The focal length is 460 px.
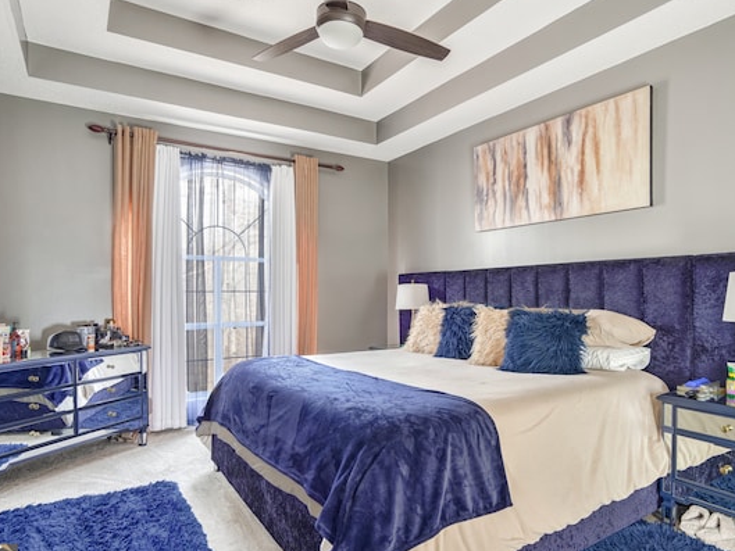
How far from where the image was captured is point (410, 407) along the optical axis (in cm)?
185

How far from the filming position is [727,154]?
250 centimetres

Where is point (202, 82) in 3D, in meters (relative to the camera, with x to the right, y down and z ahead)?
(-1.34, -1.57, 3.79)

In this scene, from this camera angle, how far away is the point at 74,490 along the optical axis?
9.20 feet

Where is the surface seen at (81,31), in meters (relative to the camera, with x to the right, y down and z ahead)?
(-1.86, -1.59, 3.04)

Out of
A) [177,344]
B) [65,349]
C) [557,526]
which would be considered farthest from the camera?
[177,344]

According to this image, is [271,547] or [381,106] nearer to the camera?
[271,547]

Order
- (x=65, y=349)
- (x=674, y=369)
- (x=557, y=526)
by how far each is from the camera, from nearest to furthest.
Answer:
1. (x=557, y=526)
2. (x=674, y=369)
3. (x=65, y=349)

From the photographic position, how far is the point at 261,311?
14.9ft

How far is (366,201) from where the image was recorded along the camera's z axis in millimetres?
5210

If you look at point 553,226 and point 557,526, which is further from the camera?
point 553,226

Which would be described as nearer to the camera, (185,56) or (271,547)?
(271,547)

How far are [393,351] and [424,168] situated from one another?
6.72 feet

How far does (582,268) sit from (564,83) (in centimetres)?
134

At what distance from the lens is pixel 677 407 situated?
2.31 m

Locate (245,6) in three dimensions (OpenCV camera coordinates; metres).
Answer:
(-0.82, -1.81, 3.12)

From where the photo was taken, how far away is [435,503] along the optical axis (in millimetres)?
1606

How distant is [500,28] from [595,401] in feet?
7.57

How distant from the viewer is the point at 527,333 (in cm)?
276

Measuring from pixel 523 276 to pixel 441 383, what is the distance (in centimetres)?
151

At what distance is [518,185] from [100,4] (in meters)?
3.06

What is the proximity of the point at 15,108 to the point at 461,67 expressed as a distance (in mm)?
3365

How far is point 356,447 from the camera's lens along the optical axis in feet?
5.36
